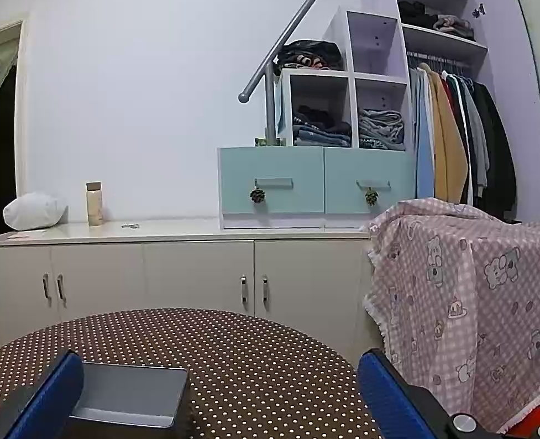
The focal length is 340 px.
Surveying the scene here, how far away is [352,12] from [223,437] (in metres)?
1.405

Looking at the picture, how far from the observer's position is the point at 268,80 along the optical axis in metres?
1.193

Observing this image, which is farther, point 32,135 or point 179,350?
point 32,135

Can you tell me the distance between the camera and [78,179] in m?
1.473

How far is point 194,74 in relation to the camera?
57.34 inches

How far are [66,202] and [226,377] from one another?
1472 mm

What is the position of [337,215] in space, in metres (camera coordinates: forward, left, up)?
(1.220, -0.244, 0.016)

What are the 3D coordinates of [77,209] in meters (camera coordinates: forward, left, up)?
(1.489, 0.939, 0.069)

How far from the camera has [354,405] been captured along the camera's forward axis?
336 millimetres

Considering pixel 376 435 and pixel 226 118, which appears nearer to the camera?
pixel 376 435

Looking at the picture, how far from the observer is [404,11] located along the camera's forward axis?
120.6 centimetres

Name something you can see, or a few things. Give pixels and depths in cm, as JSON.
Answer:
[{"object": "grey tin", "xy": [134, 416], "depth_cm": 22.1}, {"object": "table", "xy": [277, 394], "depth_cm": 36.4}]

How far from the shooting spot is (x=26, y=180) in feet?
4.768

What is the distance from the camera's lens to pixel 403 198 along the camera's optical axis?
1.205 metres

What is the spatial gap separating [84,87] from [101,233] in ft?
2.671

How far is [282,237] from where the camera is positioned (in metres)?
1.110

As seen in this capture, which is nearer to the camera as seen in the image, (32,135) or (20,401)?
(20,401)

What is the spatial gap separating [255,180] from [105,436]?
101.8 centimetres
